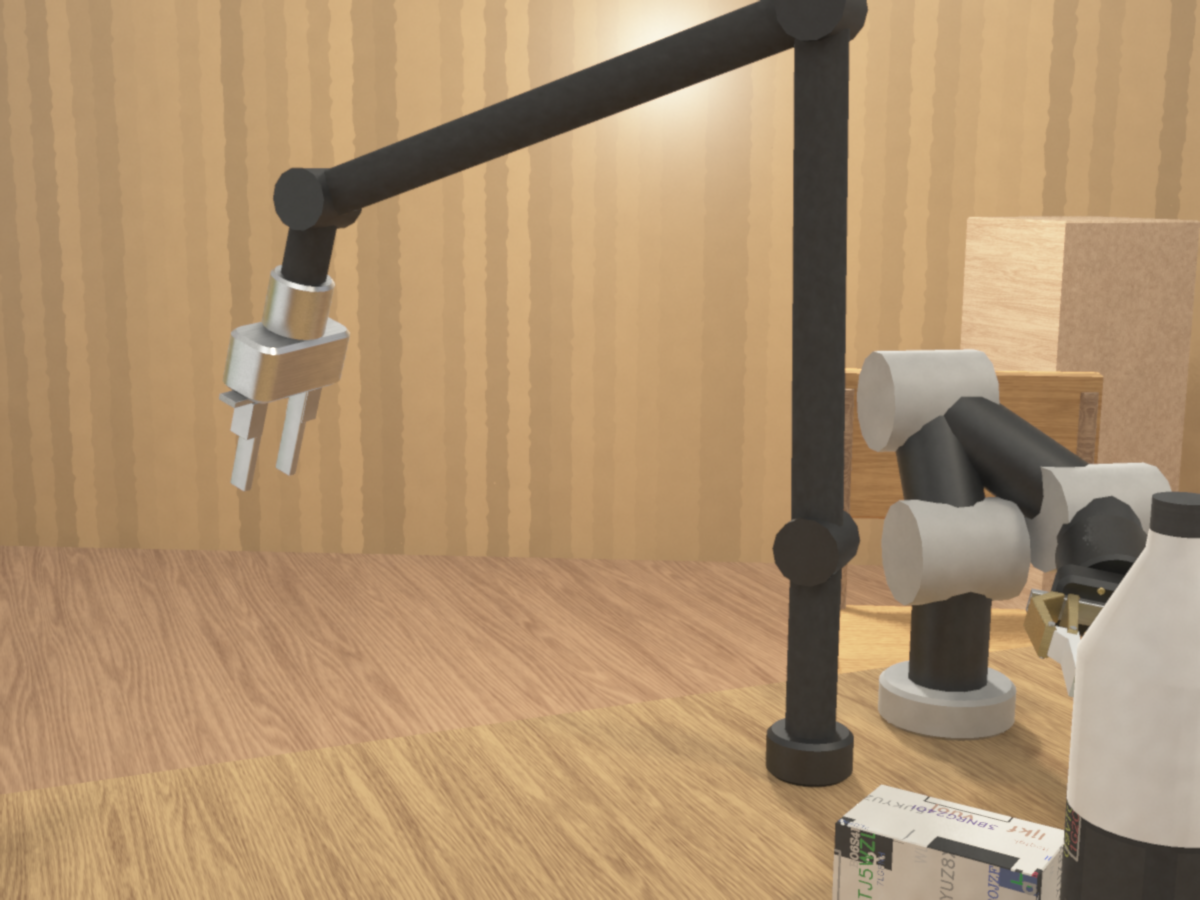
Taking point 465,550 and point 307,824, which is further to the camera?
point 465,550

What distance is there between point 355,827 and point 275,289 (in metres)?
0.463

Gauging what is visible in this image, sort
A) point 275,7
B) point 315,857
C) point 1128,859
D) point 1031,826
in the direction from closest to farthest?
point 1128,859 → point 1031,826 → point 315,857 → point 275,7

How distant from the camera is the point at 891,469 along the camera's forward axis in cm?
233.7

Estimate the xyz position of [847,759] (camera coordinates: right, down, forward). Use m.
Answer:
(0.190, 0.238, 1.125)

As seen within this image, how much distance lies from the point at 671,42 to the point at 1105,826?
2.105 feet

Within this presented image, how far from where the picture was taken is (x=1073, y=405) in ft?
7.550

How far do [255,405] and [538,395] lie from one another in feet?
10.248

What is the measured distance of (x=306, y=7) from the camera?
421.9cm

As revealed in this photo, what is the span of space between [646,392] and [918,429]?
3124 millimetres

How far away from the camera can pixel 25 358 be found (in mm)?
4461

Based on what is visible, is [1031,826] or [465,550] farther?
[465,550]

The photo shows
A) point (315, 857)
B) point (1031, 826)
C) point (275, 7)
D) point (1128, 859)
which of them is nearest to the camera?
point (1128, 859)

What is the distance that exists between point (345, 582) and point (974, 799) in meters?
3.253

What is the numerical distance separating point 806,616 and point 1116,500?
28.1 centimetres

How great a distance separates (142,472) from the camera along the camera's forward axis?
4.504 metres

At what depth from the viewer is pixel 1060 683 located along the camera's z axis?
53.38 inches

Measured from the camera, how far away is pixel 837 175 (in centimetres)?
105.1

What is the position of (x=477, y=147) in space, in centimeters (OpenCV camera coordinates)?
(-9.6, -23.8, 114.9)

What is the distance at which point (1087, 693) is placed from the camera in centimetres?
70.1

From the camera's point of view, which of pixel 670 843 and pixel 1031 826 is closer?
pixel 1031 826

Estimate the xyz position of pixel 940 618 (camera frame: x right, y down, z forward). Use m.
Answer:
(0.284, 0.141, 1.222)

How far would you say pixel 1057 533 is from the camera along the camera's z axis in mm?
1186
